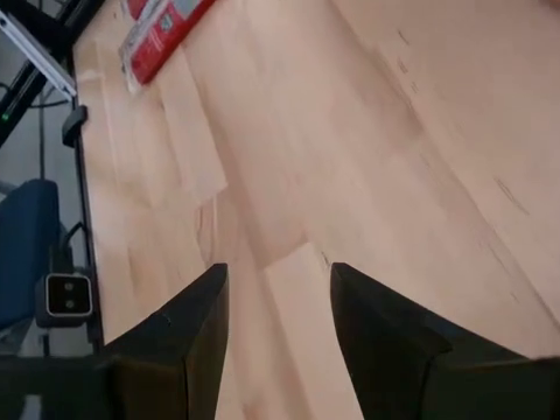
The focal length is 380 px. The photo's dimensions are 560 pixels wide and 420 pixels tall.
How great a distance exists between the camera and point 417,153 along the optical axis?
0.723 feet

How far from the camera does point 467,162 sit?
204mm

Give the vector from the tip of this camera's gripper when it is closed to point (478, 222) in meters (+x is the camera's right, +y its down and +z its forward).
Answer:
(0.097, -0.013, 0.085)

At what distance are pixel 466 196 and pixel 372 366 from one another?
148 mm

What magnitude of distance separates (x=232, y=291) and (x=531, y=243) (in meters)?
0.18

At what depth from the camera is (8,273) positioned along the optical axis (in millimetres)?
1140

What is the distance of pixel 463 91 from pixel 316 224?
4.37 inches

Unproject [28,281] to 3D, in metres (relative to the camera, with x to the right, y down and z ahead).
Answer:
(-0.744, 0.213, 1.050)

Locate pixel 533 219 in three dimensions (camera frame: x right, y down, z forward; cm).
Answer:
(11.6, 0.5, 18.3)

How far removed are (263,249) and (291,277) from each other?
0.101ft

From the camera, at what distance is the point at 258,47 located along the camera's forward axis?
0.32 meters

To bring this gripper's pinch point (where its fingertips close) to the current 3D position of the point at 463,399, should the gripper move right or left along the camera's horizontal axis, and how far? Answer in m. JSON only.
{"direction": "right", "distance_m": 0.024}

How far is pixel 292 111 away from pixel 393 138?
0.268 feet

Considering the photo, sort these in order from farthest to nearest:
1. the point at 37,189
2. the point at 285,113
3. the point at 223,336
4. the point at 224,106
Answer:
the point at 37,189
the point at 224,106
the point at 285,113
the point at 223,336

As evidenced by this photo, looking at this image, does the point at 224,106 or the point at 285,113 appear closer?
the point at 285,113

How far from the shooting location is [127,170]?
388 mm

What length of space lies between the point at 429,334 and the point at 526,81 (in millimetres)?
184

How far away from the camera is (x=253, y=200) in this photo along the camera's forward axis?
0.921 feet

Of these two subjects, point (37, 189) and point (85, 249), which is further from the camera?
point (37, 189)

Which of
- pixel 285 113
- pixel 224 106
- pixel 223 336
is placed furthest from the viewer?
pixel 224 106

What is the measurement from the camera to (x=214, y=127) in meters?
0.33

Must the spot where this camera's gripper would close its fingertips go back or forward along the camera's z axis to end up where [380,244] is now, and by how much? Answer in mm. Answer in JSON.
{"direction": "forward", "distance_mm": 110}

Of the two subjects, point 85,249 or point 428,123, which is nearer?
point 428,123

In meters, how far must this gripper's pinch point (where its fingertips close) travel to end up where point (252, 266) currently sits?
0.16

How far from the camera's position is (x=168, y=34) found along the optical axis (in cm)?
37.9

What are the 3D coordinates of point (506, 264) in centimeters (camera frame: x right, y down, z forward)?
(10.5, 2.5, 18.4)

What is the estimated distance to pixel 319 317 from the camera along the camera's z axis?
230 millimetres
